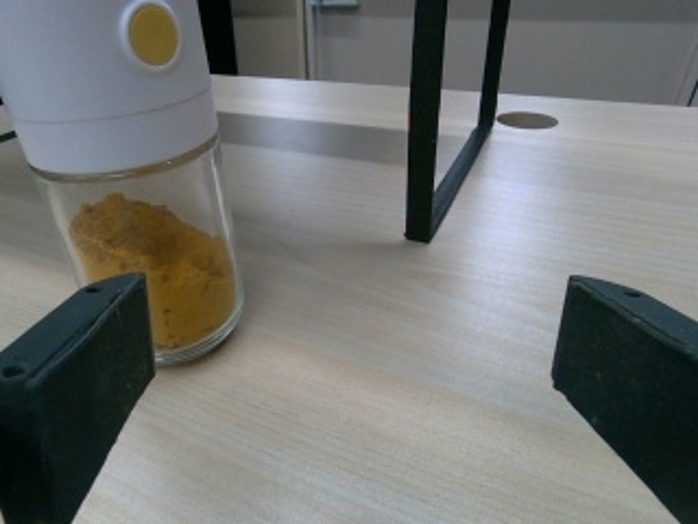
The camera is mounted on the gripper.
> Which of these is closer to the viewer: the point at <594, 140> or the orange-powder jar at <140, 164>?
the orange-powder jar at <140, 164>
> Distance between the point at <509, 426> and the orange-powder jar at <140, 164> please
Report lengths in cm.
17.4 cm
> How far is the point at <289, 498> from the point at <400, 380>, in cm?
7.2 cm
> Camera-to-point at <430, 263> range, in cm?
29.2 cm
> Which is at less depth: the point at <289, 498> or the point at <400, 380>?
the point at <289, 498>
